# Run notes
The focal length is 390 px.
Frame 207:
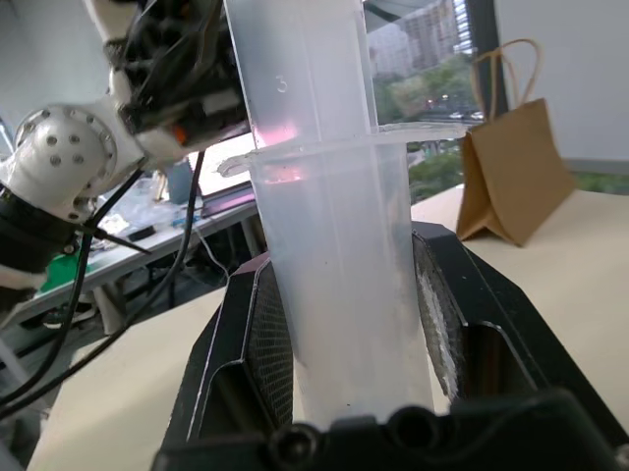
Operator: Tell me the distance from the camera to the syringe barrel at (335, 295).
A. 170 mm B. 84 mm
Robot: B.
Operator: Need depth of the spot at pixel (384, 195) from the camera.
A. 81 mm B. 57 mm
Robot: A.
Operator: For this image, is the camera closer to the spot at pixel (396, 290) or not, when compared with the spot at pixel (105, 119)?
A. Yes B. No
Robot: A.
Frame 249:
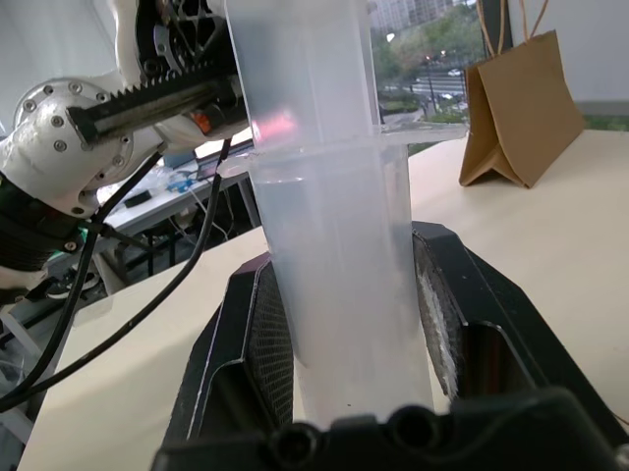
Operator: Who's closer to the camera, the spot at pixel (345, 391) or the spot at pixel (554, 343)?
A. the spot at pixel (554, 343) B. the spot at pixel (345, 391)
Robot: A.
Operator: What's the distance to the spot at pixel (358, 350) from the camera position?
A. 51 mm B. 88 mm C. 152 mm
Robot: B.
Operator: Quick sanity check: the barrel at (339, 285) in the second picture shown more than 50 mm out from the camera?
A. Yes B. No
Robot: A.
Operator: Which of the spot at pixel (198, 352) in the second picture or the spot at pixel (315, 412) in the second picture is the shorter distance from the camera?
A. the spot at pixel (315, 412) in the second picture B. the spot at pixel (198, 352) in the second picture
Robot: B.
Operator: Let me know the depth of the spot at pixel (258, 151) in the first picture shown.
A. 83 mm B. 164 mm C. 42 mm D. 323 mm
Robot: A.
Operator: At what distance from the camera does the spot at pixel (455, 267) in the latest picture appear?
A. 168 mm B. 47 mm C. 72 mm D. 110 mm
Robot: C.
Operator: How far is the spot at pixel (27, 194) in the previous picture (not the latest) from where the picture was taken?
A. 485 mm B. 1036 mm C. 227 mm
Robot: C.
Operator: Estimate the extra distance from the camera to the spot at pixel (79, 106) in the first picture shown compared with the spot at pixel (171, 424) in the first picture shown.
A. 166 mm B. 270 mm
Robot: A.
